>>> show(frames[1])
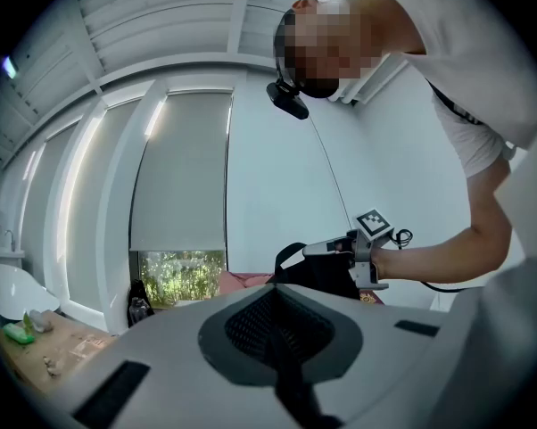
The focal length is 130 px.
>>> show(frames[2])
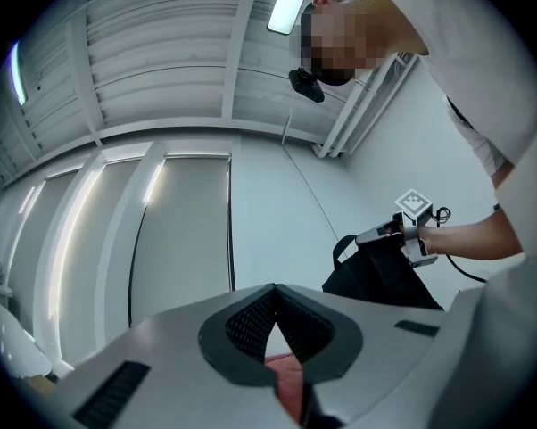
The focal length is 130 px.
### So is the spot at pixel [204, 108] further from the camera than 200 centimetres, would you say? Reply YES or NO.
NO

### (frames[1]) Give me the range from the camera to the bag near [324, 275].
26.3 centimetres

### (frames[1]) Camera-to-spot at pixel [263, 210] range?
76.7 centimetres

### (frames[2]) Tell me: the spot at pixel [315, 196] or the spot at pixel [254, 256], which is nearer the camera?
the spot at pixel [254, 256]

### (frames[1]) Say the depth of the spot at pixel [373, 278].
20.2 centimetres

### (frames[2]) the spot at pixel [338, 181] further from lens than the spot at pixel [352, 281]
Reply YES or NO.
YES

